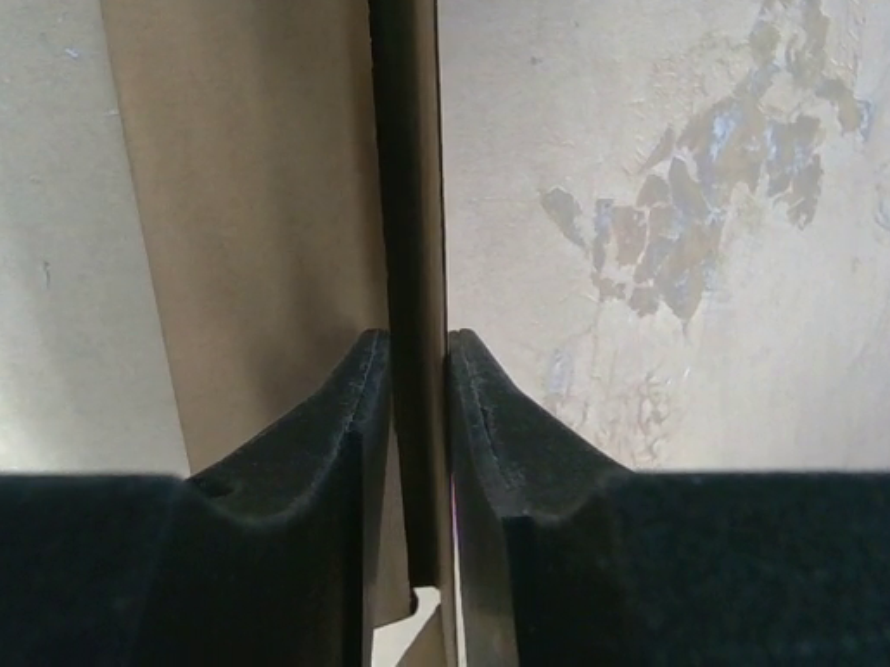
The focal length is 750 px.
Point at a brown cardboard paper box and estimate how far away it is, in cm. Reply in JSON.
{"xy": [256, 0], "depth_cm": 14.2}
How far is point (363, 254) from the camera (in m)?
0.164
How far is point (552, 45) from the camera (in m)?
0.284
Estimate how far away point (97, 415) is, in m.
0.250
